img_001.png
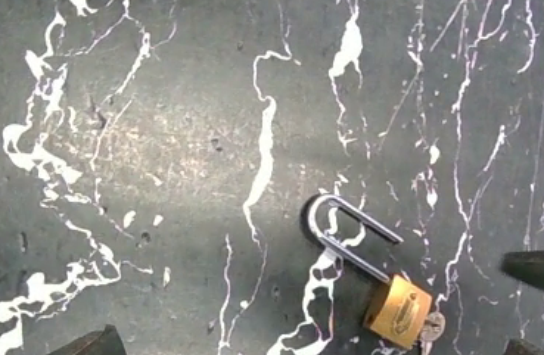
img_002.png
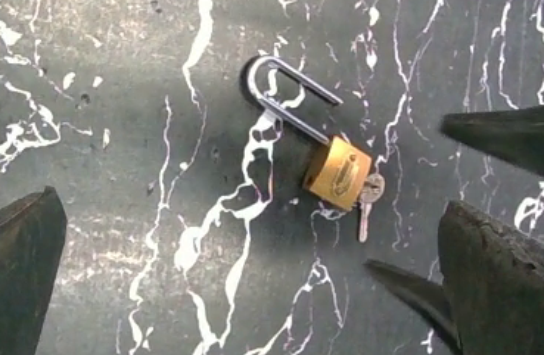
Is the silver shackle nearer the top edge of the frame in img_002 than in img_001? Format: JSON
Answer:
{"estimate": "yes"}
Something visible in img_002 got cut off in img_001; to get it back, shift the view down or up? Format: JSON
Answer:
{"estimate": "down"}
